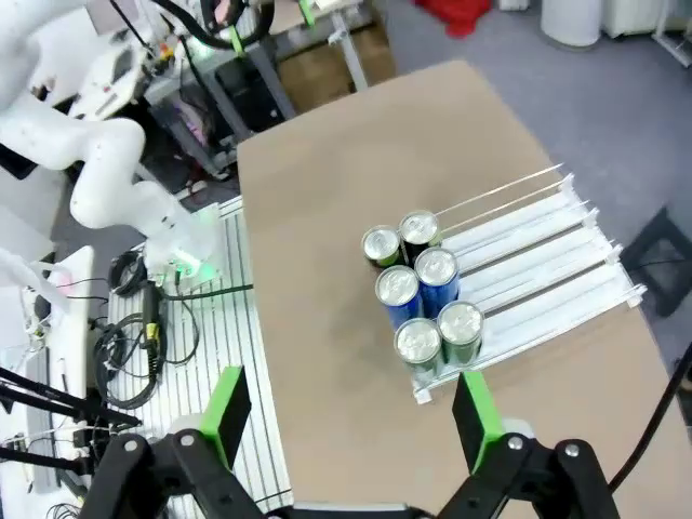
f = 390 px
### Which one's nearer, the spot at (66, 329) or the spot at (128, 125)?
The nearer one is the spot at (128, 125).

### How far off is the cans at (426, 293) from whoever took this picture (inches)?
I'd say 18.7 in.

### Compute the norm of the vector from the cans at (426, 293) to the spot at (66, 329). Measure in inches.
Close to 41.5 in.

